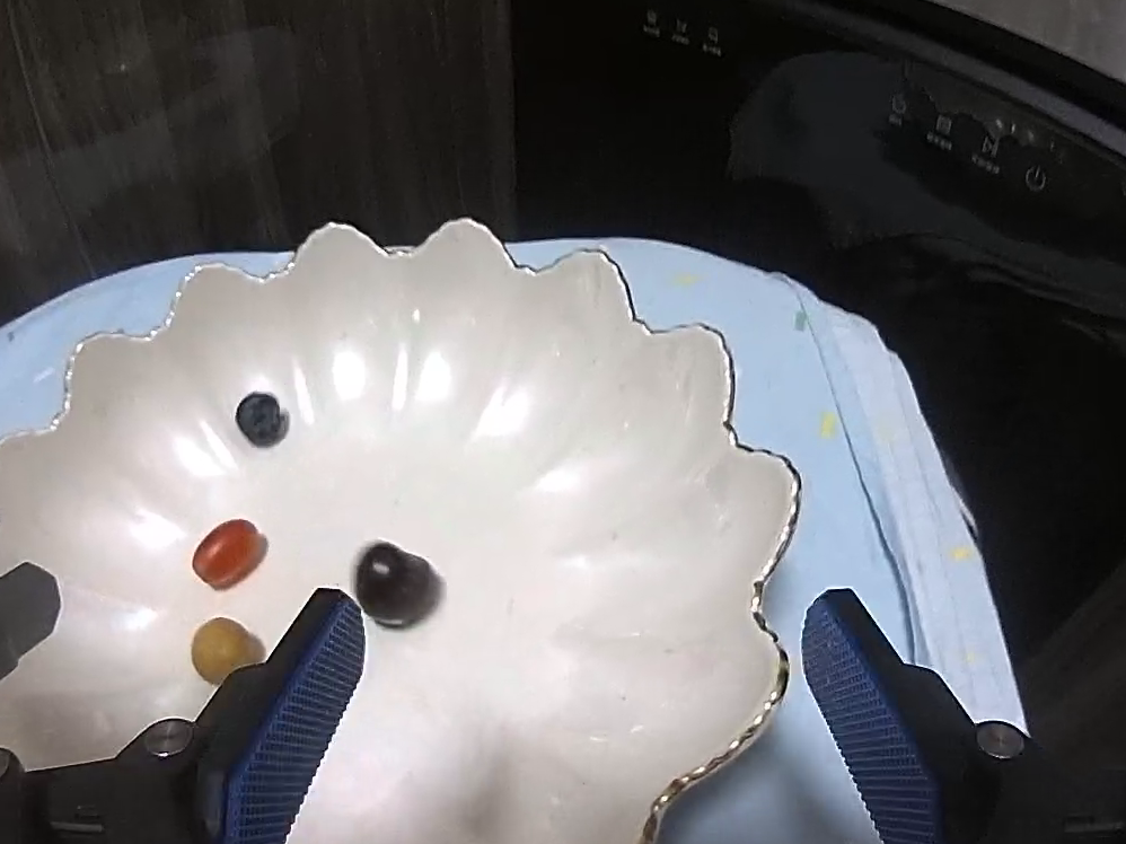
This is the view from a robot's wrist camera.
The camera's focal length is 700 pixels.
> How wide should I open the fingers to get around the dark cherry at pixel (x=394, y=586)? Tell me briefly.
The dark cherry at pixel (x=394, y=586) has a width of 0.029 meters.
